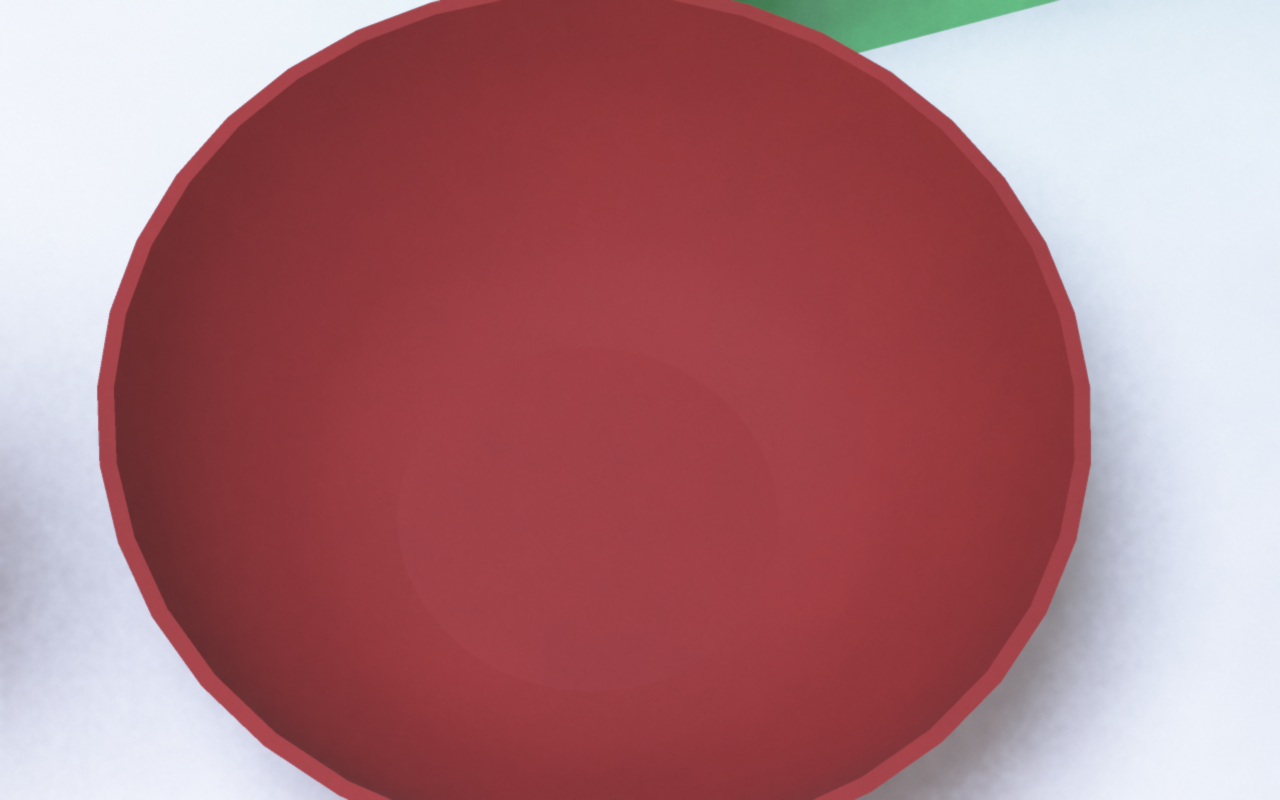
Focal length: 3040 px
true distance the spot at pixel (831, 483) to the spot at pixel (932, 90) (cm):
10
the bowl located at (594, 410) depth from viewpoint (cm):
60
range the bowl located at (594, 410) to the spot at pixel (726, 734) (cm):
8
